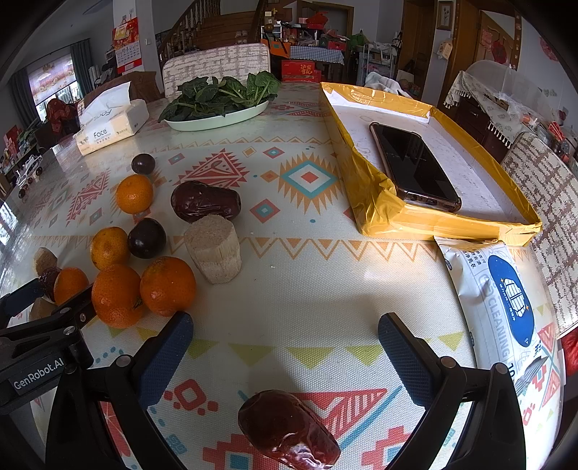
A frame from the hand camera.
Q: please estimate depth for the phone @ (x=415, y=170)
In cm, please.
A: about 18.3 cm
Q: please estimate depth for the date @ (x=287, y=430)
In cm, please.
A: about 6.0 cm
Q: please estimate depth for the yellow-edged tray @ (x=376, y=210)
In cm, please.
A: about 12.4 cm
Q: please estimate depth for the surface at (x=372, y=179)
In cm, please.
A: about 12.5 cm
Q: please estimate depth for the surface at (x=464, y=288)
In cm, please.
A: about 11.1 cm
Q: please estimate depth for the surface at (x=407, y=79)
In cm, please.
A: about 212.0 cm
